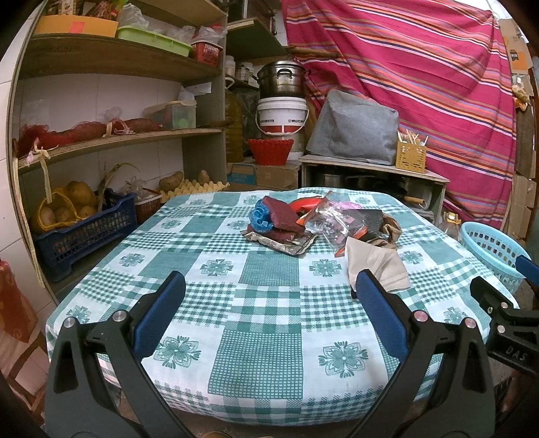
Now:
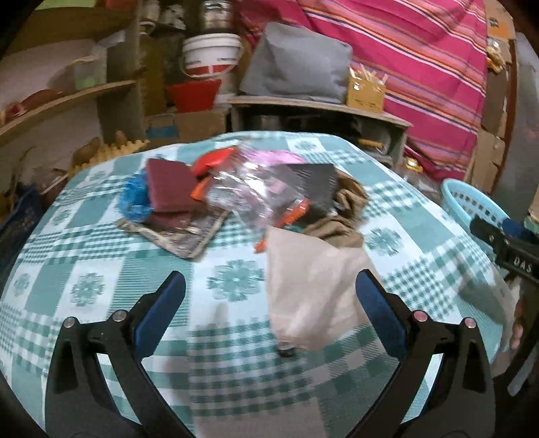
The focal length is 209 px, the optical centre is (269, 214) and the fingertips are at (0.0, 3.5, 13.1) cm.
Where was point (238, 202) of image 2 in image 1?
[325, 228]
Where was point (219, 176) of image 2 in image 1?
[316, 212]
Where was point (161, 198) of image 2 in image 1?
[280, 220]
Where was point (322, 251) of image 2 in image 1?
[374, 249]
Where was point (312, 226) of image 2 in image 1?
[368, 241]
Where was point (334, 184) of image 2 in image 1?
[381, 220]
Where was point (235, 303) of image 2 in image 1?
[326, 277]
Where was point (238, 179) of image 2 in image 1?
[327, 215]
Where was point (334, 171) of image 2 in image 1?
[381, 214]
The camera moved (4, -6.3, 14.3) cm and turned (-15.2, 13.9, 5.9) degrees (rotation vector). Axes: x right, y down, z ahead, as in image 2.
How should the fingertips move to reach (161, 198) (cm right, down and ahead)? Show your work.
Match in image 1: (280, 220)
Lens distortion: too large to triangulate
Depth by eye ≈ 19.2 cm
Right of the camera ≈ -11.0 cm
Down from the camera ≈ -1.6 cm
Offset = (right, down, depth) - fingertips = (-11.0, -1.6, 19.2) - (0.0, 3.5, 13.1) = (-11.0, -5.1, 6.1) cm
Would closing now pinch that exact spot? no
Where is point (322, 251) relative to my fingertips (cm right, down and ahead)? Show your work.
Match in image 1: (374, 249)
Lens distortion: significant, but it mostly cancels in the depth
Corrected for the turn = (374, 249) rotated by (15.2, -13.9, -5.9) degrees = (316, 185)
Shift in y = 185 - 251 = -66 px
Pixels from centre = 185 - 214 = -29 px
Depth = (focal length × move down - pixels from centre × move ahead) / shift = (209 × (-6.3) - (-29) × 14.3) / (-66) = (-1316.7 - (-414.7)) / (-66) = -902 / (-66) = 13.7 cm
Right of the camera = (x - centre x) × depth / focal length = (322 - 269) × 13.7 / 209 = 3.5 cm
Down from the camera = (y - centre y) × depth / focal length = (251 - 214) × 13.7 / 209 = 2.4 cm
Offset = (right, down, depth) - fingertips = (3.5, 2.4, 13.7) - (0.0, 3.5, 13.1) = (3.5, -1.1, 0.6) cm
Would closing now pinch that exact spot? maybe
